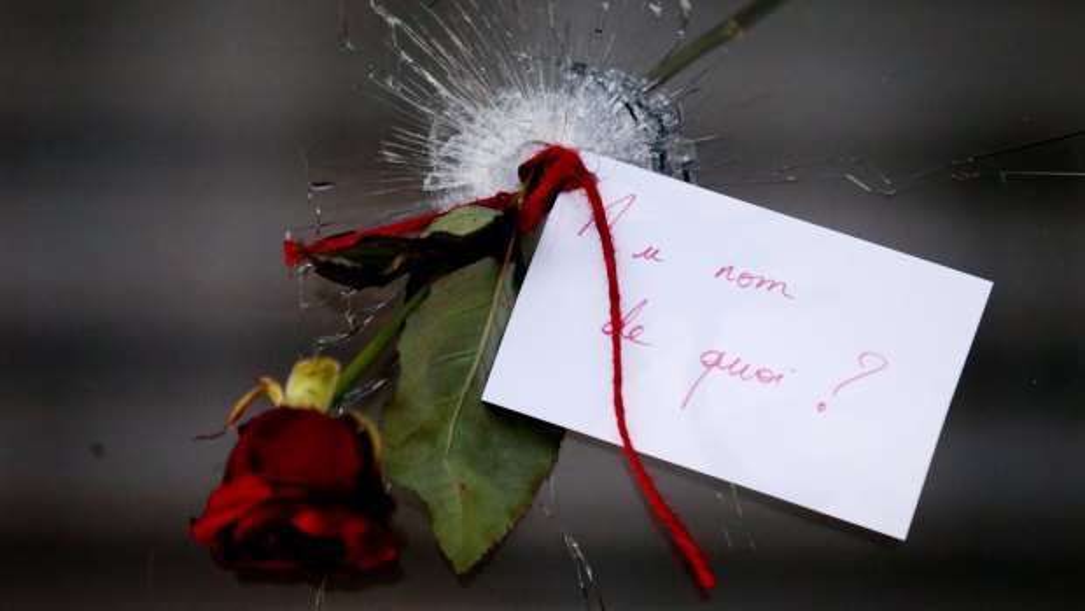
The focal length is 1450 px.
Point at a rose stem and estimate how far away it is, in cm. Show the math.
Location: (377, 344)
Edge pixels: (333, 398), (427, 286)
Size in the image = √((427 − 333)² + (398 − 286)²) = 146 px
Real size ≈ 3.4 cm
Distance from the camera = focal length × real size / size in the image = 1450 × 3.4 / 146 = 33.8 cm
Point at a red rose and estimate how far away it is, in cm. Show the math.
Location: (300, 499)
Edge pixels: (193, 520), (384, 491)
Size in the image = √((384 − 193)² + (520 − 491)²) = 193 px
Real size ≈ 4.2 cm
Distance from the camera = focal length × real size / size in the image = 1450 × 4.2 / 193 = 31.6 cm
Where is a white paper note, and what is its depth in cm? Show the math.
Location: (742, 344)
Edge pixels: (525, 284), (949, 403)
Size in the image = √((949 − 525)² + (403 − 284)²) = 440 px
Real size ≈ 10.8 cm
Distance from the camera = focal length × real size / size in the image = 1450 × 10.8 / 440 = 35.6 cm
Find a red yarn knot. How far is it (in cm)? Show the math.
Location: (534, 205)
Edge pixels: (545, 149), (702, 587)
Size in the image = √((702 − 545)² + (587 − 149)²) = 465 px
Real size ≈ 11.3 cm
Distance from the camera = focal length × real size / size in the image = 1450 × 11.3 / 465 = 35.2 cm
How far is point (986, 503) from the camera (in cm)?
36.2
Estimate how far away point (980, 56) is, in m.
0.38
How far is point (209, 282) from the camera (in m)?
0.37
